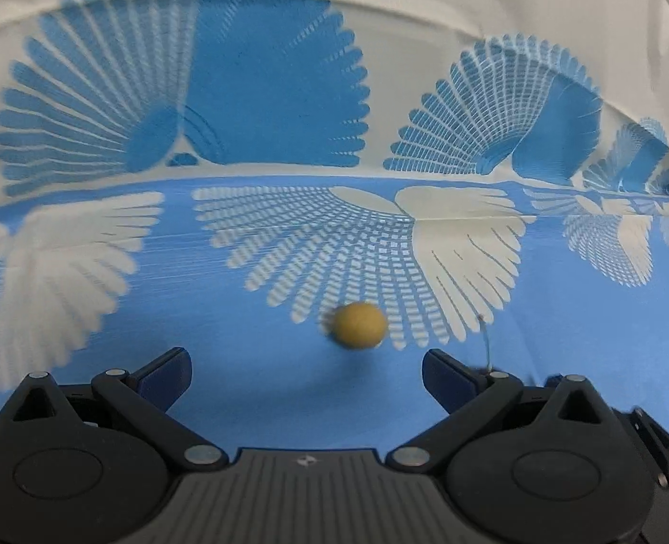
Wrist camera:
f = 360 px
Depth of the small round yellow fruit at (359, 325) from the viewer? About 18.8 cm
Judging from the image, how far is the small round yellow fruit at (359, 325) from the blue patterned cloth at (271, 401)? About 6.1 cm
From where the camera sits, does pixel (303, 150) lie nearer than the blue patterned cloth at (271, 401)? No
